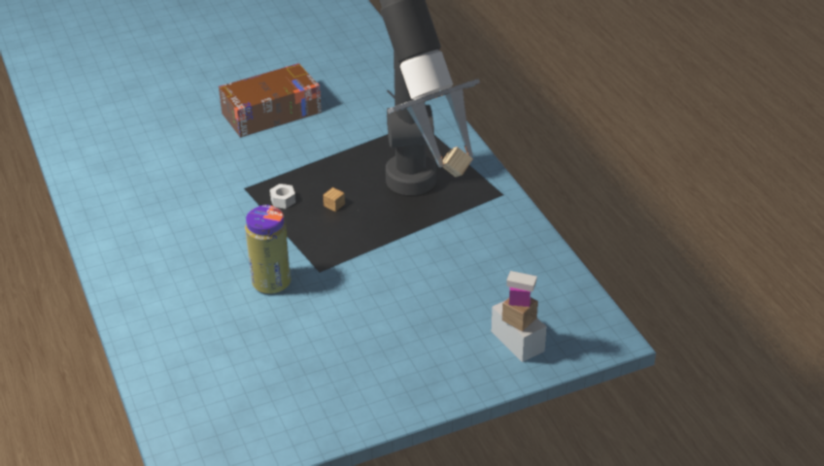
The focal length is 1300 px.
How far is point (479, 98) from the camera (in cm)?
419.9
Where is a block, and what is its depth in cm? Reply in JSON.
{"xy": [521, 281], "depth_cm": 189.3}
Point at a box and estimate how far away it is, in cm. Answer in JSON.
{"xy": [269, 100], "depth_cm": 239.3}
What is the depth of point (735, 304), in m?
3.43
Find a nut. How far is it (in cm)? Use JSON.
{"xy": [283, 196], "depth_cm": 223.8}
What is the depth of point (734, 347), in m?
3.31
